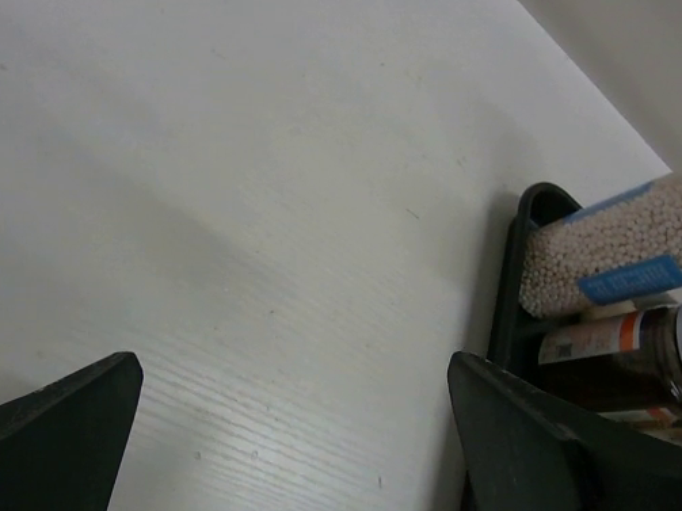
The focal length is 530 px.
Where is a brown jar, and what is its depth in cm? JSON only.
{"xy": [658, 366], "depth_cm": 26.7}
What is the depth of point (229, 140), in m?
0.246
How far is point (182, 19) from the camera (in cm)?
24.9
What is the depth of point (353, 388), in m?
0.250
